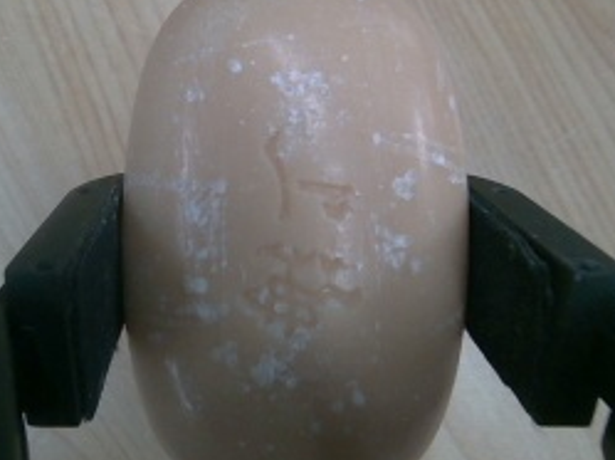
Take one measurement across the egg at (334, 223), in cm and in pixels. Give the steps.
Real size ≈ 5.4 cm
Edge pixels: (122, 223), (465, 223)
Size in pixels = 465 − 122 = 343 px
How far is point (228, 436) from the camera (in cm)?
7.9
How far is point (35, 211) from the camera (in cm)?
16.9
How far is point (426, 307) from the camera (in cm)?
7.9
